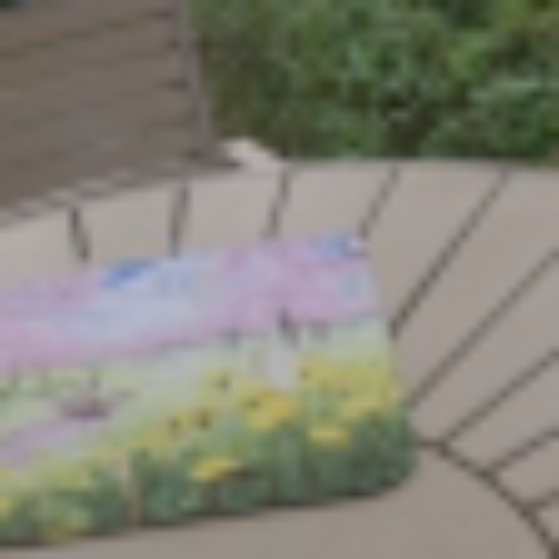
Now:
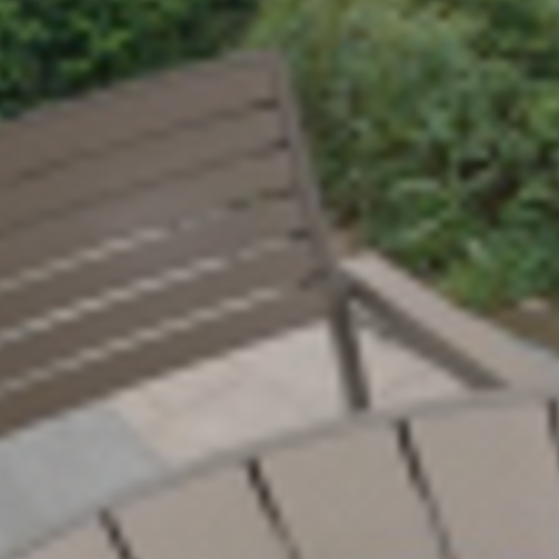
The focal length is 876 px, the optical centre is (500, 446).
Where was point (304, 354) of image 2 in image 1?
hidden
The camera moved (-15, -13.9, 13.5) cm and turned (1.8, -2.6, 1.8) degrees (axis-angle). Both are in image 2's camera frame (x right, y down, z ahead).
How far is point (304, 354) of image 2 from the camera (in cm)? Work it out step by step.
In image 1: hidden, so can't triangulate
Depth by eye ≈ 218.0 cm
